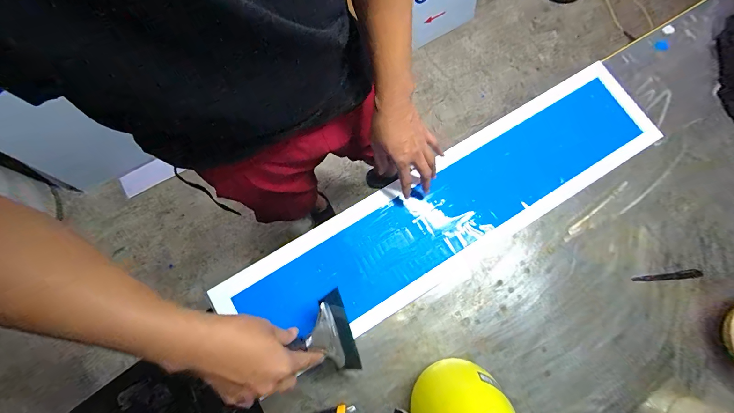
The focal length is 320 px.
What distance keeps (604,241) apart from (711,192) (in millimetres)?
249

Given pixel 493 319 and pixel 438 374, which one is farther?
pixel 493 319

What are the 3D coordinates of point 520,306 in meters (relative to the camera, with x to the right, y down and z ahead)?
(0.274, 0.179, 0.575)

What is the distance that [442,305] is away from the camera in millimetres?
574

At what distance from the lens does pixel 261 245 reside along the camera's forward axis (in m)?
1.346

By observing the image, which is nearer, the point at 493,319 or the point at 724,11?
the point at 493,319

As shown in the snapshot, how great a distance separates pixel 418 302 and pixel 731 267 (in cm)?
57.9

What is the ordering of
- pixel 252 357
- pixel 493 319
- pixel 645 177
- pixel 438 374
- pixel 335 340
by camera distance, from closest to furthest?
pixel 252 357 < pixel 335 340 < pixel 438 374 < pixel 493 319 < pixel 645 177

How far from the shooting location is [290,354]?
359 mm

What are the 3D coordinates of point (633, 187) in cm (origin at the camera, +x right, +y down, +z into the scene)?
(51.1, -3.6, 61.9)

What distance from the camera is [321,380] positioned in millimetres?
544

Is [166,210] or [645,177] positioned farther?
[166,210]

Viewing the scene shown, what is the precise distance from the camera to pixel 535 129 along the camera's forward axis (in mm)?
725

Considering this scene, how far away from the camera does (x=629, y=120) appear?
644mm

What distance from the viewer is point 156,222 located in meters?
1.318

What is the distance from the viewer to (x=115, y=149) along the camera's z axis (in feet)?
4.423

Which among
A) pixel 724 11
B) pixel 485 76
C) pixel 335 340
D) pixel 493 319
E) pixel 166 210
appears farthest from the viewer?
pixel 485 76

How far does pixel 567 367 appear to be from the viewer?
0.554m

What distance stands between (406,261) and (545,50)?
1.512m

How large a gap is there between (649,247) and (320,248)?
2.000 feet

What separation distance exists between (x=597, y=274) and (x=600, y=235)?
0.072 meters

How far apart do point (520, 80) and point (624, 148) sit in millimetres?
1038

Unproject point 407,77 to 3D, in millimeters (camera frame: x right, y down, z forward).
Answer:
(54, -175, 437)
